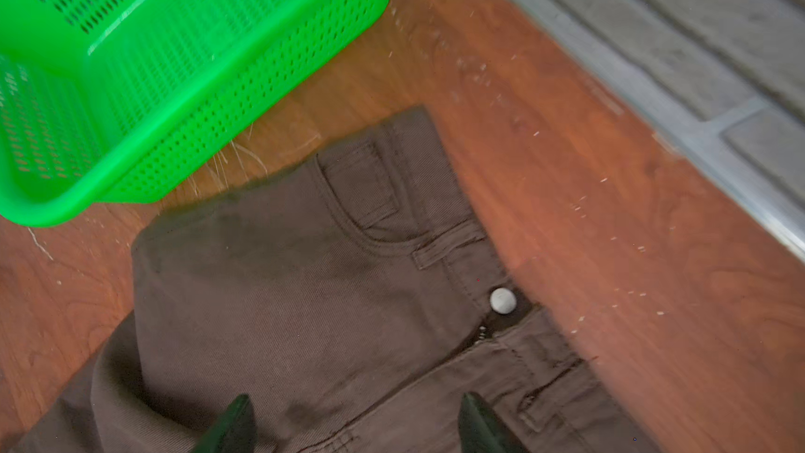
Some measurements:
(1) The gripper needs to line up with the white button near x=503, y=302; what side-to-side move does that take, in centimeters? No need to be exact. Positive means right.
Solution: 10
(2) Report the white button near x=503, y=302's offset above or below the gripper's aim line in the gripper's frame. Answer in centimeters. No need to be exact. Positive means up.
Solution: -5
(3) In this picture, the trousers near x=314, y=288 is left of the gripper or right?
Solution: left
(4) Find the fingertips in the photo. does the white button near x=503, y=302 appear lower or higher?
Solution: higher
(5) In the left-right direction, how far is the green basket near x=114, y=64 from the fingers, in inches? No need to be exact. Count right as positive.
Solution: -11
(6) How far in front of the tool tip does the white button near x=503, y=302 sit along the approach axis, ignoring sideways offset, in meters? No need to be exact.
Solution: 0.11
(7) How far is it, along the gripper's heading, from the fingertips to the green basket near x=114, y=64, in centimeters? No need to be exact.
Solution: 32
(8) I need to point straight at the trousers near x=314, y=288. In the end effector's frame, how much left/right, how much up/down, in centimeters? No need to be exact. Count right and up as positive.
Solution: -4, -6
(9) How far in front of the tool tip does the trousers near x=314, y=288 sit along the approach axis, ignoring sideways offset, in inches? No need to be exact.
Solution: 6
